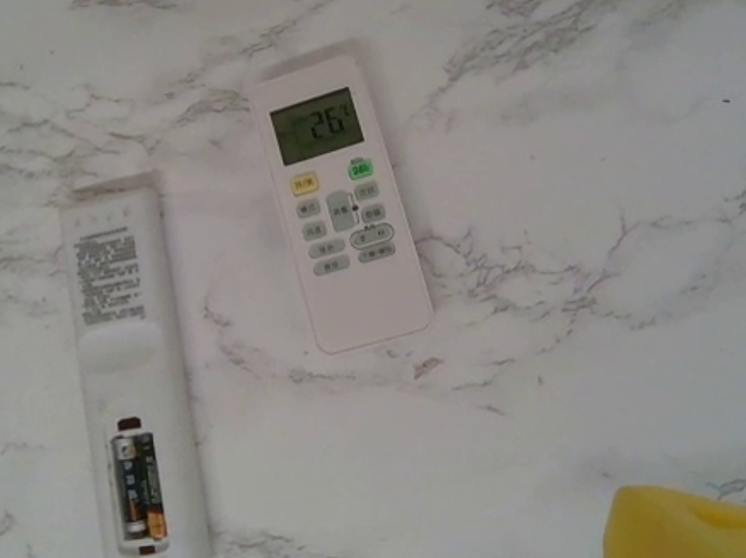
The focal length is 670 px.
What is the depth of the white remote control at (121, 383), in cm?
31.6
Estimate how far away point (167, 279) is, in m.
0.319
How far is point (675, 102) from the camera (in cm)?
28.9
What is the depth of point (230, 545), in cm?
31.1
